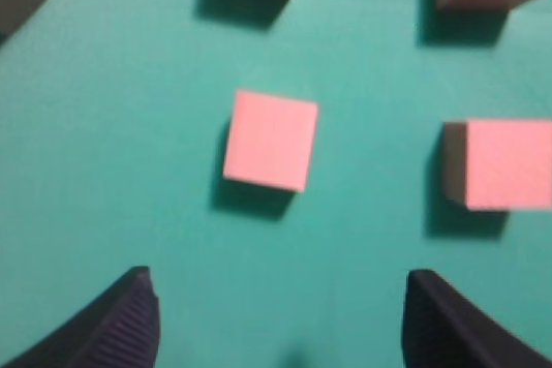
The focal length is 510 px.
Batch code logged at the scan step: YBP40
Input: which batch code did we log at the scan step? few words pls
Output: Batch code YBP40
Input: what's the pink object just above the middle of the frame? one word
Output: Cube
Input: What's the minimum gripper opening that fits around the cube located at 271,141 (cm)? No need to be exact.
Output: 3 centimeters.
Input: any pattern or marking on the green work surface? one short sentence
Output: No clear pattern, it looks plain apart from shadows and faint reflections.
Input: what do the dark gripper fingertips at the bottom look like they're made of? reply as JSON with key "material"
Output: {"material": "plastic or rubber"}
